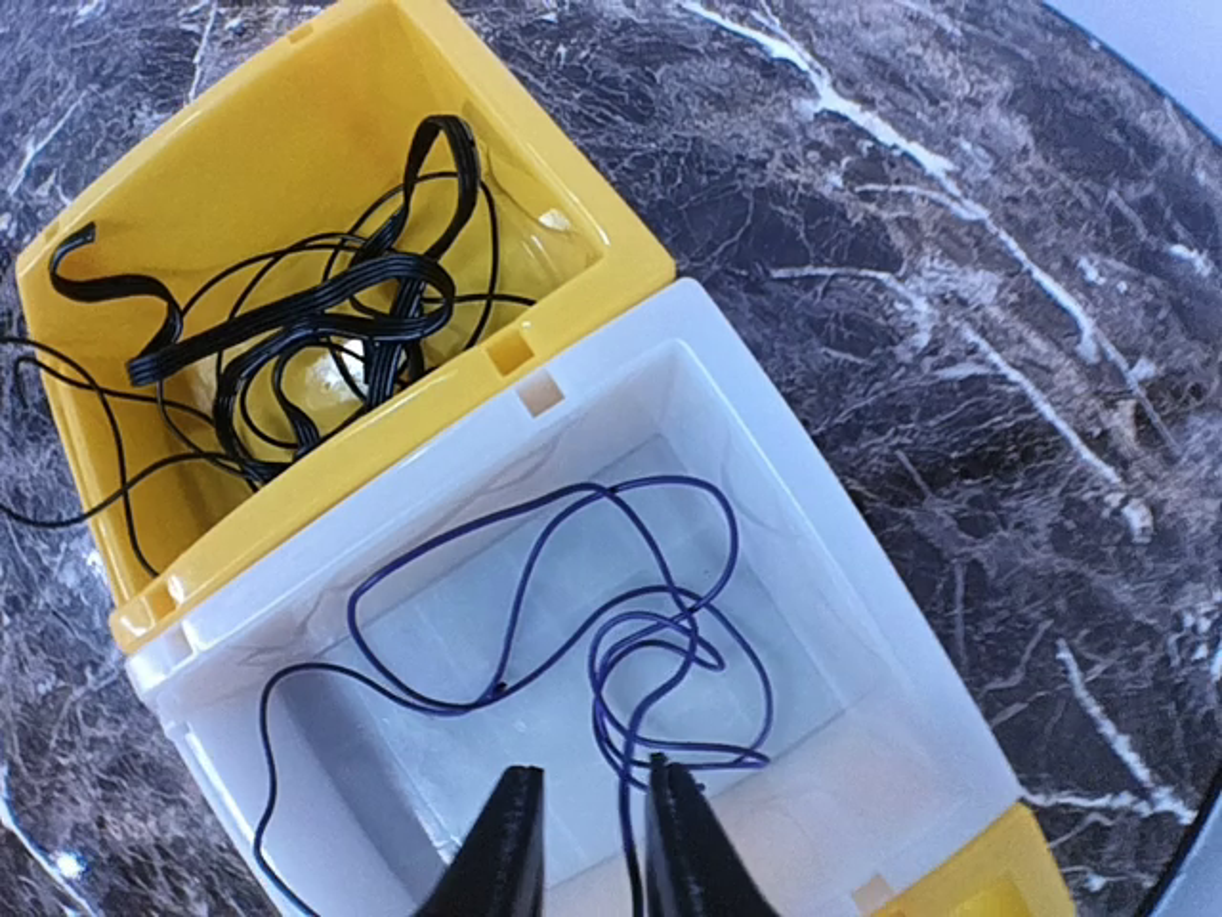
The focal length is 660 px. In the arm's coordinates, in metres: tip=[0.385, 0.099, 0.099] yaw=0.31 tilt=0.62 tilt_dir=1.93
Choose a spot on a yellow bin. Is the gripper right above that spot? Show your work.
Yellow bin: pixel (294, 144)
Going straight down, the gripper lands at: (607, 697)
Gap right in the image ≈ -0.087 m
Gap up in the image ≈ 0.153 m
Image right, in the arm's axes = (cos(yaw), sin(yaw)) = (cos(0.31), sin(0.31)) = (0.952, 0.305)
Image up, in the arm's axes = (-sin(yaw), cos(yaw)) = (-0.305, 0.952)
Move = gap right × image right + gap up × image up = -0.087 × (0.952, 0.305) + 0.153 × (-0.305, 0.952) = (-0.129, 0.119) m
New position = tip + move = (0.385, 0.099) + (-0.129, 0.119) = (0.256, 0.218) m
Distance to move = √((-0.129)² + 0.119²) = 0.176 m
Lined up (within 0.02 m)? 0.176 ≥ 0.02, so no
